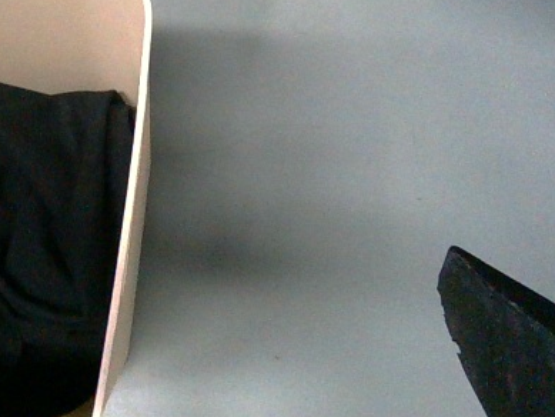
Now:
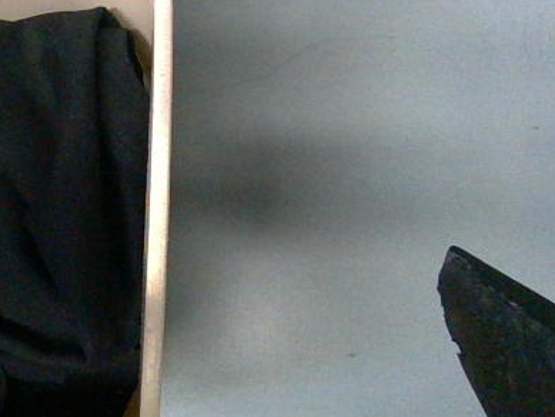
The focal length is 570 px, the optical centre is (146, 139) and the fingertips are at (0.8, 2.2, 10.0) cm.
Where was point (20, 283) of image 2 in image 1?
[43, 269]
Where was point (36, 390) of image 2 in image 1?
[42, 354]
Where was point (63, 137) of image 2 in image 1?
[80, 172]
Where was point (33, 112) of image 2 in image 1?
[61, 155]
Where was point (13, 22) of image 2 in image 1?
[52, 95]
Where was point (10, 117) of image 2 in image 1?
[44, 158]
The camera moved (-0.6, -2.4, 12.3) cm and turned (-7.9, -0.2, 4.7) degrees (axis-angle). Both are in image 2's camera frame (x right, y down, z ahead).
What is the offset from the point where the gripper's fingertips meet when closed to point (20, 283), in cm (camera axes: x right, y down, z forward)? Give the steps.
Same point in image 1: (43, 269)
Lens distortion: small
Without the rotation = (43, 269) rotated by (7.9, 0.2, -4.7) degrees = (55, 196)
Parallax in y = 196 - 283 = -87 px
Pixels from centre = 196 - 139 = 57 px
Depth = (focal length * move down - pixels from centre * move ahead) / parallax = (570 * (-2.4) - 57 * 12.3) / (-87) = (-1368 - 701.1) / (-87) = -2069.1 / (-87) = 23.8 cm
Right of the camera = (x - centre x) * depth / focal length = (20 - 146) * 23.8 / 570 = -5.3 cm
Down from the camera = (y - centre y) * depth / focal length = (283 - 139) * 23.8 / 570 = 6.0 cm
From the fingertips = (right, down, depth) - fingertips = (-5.3, 6.0, 23.8) - (0.8, 2.2, 10.0) = (-6.1, 3.8, 13.8) cm
If I closed now, would that point be between the fingertips? no
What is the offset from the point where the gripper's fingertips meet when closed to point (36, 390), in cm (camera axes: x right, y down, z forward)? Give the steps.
Same point in image 1: (42, 354)
Lens distortion: small
Without the rotation = (42, 354) rotated by (7.9, 0.2, -4.7) degrees = (62, 275)
Parallax in y = 275 - 390 = -115 px
Pixels from centre = 275 - 139 = 136 px
Depth = (focal length * move down - pixels from centre * move ahead) / parallax = (570 * (-2.4) - 136 * 12.3) / (-115) = (-1368 - 1672.8) / (-115) = -3040.8 / (-115) = 26.4 cm
Right of the camera = (x - centre x) * depth / focal length = (36 - 146) * 26.4 / 570 = -5.1 cm
Down from the camera = (y - centre y) * depth / focal length = (390 - 139) * 26.4 / 570 = 11.6 cm
From the fingertips = (right, down, depth) - fingertips = (-5.1, 11.6, 26.4) - (0.8, 2.2, 10.0) = (-5.9, 9.4, 16.4) cm
If I closed now, would that point be between the fingertips? no
